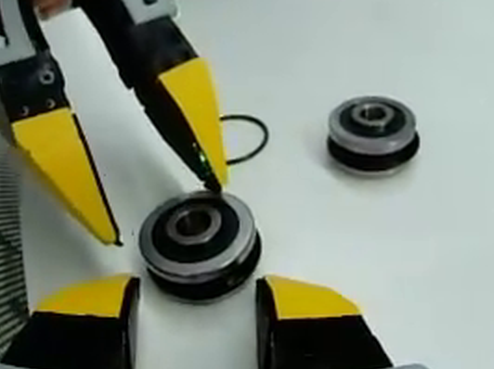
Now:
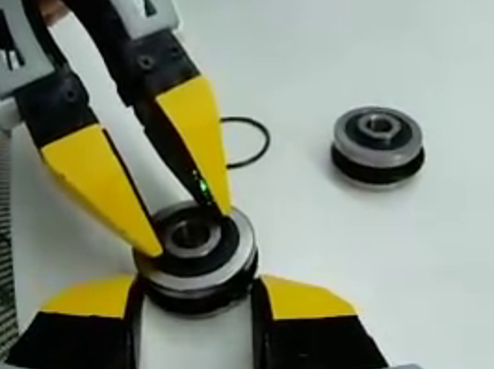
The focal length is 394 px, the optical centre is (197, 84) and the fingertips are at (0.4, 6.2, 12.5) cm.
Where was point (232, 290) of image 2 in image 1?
[234, 275]
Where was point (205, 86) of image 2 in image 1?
[204, 67]
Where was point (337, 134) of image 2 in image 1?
[331, 124]
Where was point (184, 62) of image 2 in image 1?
[184, 45]
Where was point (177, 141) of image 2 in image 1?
[177, 114]
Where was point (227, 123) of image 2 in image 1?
[227, 121]
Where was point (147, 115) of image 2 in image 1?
[148, 94]
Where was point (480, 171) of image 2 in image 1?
[477, 156]
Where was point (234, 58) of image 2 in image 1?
[233, 59]
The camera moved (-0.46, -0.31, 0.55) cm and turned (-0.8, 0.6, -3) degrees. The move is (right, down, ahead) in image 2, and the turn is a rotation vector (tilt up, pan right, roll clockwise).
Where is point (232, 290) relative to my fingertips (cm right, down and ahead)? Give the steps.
Match in image 1: (234, 275)
Lens distortion: too large to triangulate
Depth ≈ 11.3 cm
Right of the camera ≈ 1.1 cm
Down from the camera ≈ 6.6 cm
From the fingertips = (right, down, depth) - fingertips = (1.1, 6.6, 11.3) - (0.4, 6.2, 12.5) = (0.7, 0.4, -1.2) cm
Between the fingers? yes
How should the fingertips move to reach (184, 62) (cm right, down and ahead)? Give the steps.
Match in image 1: (184, 45)
Lens distortion: too large to triangulate
Depth ≈ 14.1 cm
Right of the camera = (x - centre x) · depth / focal length = (184 - 197) · 14.1 / 394 = -0.5 cm
Down from the camera = (y - centre y) · depth / focal length = (62 - 84) · 14.1 / 394 = -0.8 cm
From the fingertips = (right, down, depth) - fingertips = (-0.5, -0.8, 14.1) - (0.4, 6.2, 12.5) = (-0.9, -7.0, 1.6) cm
Between the fingers? no
